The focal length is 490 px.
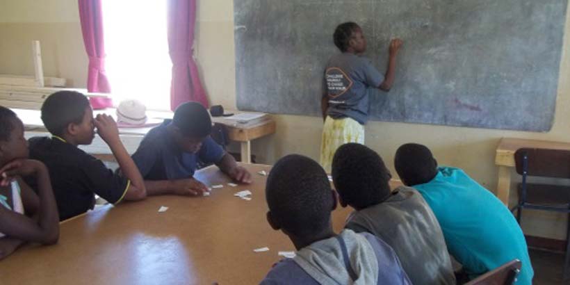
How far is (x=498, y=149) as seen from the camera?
129 inches

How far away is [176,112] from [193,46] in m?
2.68

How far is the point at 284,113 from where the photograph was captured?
4.56 m

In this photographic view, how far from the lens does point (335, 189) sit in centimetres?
153

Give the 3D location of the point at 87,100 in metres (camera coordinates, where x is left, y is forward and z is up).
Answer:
(0.88, 2.17, 0.19)

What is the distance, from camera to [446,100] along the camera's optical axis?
12.4 feet

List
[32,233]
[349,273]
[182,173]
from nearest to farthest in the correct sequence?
[349,273] < [32,233] < [182,173]

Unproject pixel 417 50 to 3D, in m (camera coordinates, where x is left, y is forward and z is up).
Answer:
(-1.03, 3.80, 0.72)

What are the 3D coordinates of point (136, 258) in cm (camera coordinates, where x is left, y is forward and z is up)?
(49, 160, -38)

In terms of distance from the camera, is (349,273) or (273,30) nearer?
(349,273)

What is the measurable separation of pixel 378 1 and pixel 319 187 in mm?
3099

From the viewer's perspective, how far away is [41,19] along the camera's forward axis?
5.83m

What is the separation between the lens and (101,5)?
538cm

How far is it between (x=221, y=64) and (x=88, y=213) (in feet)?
9.79

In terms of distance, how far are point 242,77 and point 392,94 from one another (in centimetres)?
149

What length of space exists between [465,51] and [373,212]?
2.65m

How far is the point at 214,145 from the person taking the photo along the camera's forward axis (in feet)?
8.76

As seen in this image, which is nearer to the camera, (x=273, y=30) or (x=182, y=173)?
(x=182, y=173)

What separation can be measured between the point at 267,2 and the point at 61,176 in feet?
9.55

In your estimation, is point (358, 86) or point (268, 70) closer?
point (358, 86)

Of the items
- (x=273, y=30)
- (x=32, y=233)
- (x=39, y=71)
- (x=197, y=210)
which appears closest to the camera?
(x=32, y=233)

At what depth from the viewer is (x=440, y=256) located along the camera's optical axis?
1.45m

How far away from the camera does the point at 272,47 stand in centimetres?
445
